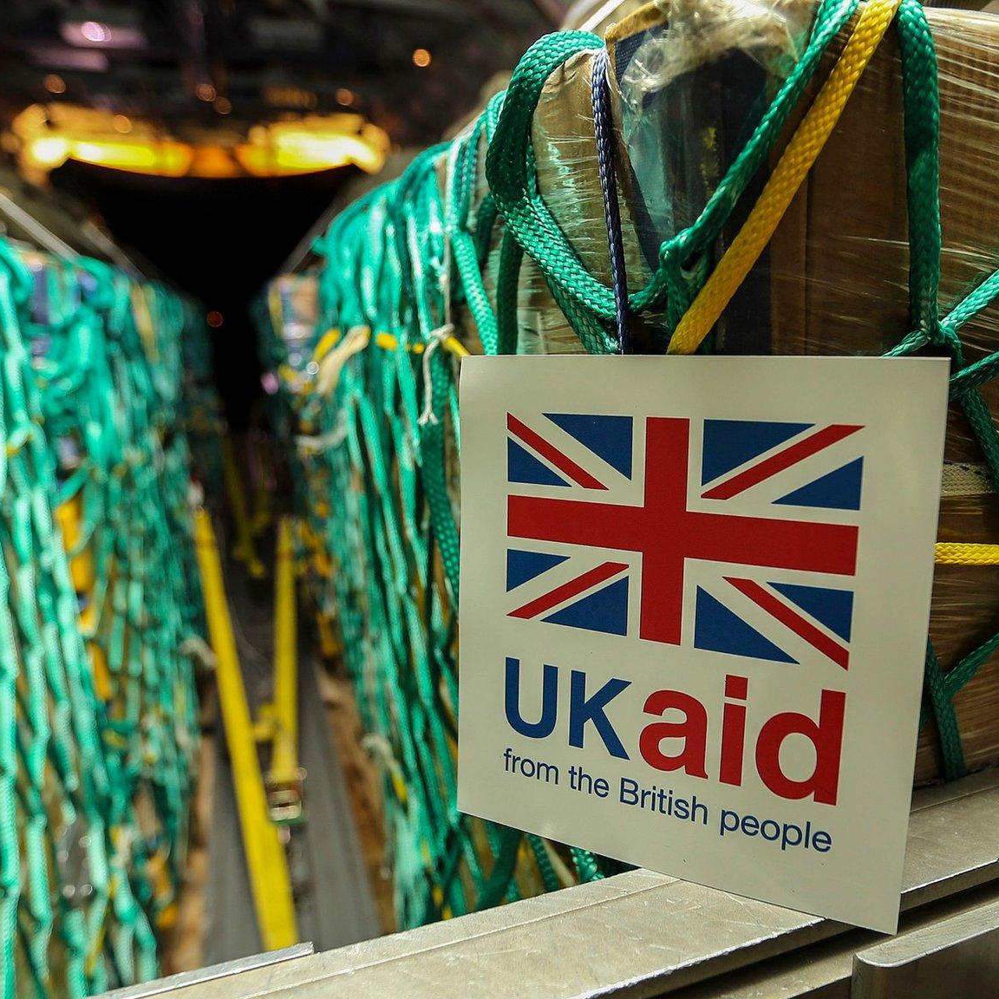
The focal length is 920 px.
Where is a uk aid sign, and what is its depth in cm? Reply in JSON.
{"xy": [704, 612], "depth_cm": 53.6}
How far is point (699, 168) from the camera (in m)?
0.494
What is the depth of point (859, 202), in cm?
50.8
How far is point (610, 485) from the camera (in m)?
0.546
